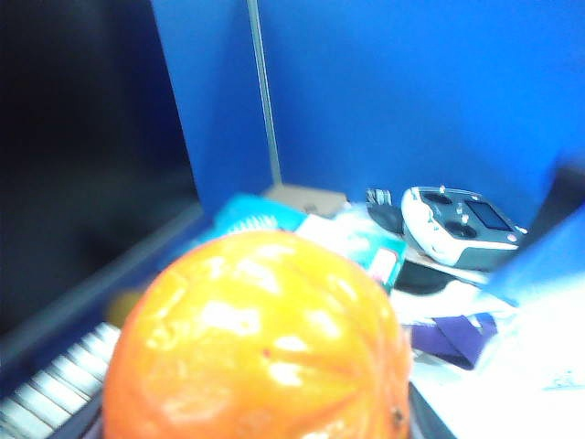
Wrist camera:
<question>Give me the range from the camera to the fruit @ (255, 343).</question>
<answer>70 mm</answer>
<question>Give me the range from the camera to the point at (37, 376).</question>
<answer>459 mm</answer>
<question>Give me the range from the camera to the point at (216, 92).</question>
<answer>665 mm</answer>
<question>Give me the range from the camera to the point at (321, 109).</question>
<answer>729 mm</answer>
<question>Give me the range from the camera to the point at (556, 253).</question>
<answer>183 mm</answer>
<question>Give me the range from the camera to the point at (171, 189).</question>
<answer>470 mm</answer>
